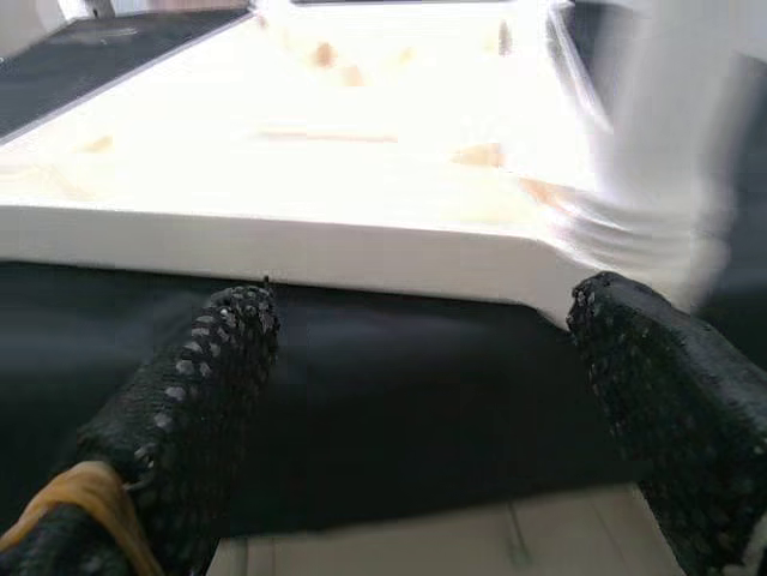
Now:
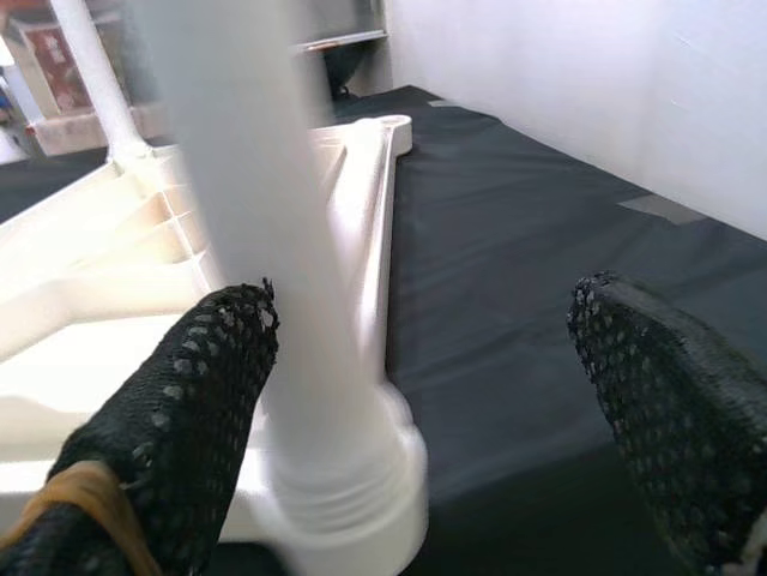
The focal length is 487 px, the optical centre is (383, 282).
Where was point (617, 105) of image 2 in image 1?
out of view
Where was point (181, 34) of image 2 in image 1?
out of view
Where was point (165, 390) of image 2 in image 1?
on the gripper
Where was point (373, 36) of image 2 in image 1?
out of view
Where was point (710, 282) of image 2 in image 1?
out of view
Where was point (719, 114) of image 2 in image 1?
out of view
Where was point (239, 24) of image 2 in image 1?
out of view
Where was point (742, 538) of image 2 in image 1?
on the gripper
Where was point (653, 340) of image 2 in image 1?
on the gripper
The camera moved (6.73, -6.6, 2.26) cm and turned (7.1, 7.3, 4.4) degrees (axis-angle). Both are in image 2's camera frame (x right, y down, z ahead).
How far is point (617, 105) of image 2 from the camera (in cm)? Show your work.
Match in image 1: out of view, so can't triangulate
Estimated depth ≈ 50.5 cm
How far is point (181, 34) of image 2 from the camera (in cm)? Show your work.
Match in image 1: out of view, so can't triangulate
Estimated depth ≈ 8.8 cm
